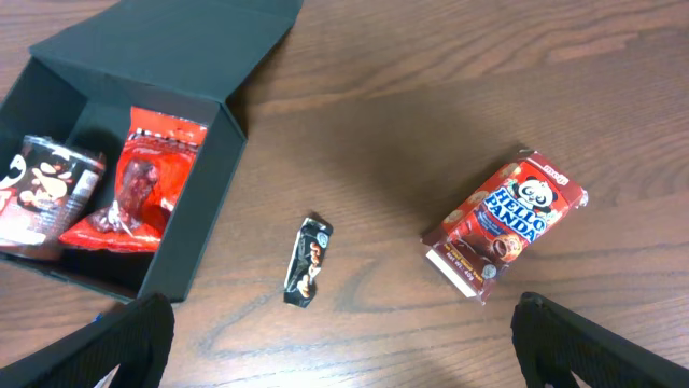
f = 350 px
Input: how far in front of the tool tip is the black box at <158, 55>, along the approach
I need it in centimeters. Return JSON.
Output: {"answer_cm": 28.7}
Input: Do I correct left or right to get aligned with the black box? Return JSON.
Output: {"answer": "left"}
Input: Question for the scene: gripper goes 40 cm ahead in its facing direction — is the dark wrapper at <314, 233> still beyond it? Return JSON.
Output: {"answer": false}
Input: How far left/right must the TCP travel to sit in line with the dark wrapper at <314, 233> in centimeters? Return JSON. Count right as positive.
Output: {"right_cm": -2.7}
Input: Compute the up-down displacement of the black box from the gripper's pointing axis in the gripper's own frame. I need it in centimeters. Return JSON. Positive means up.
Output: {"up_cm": 5.2}
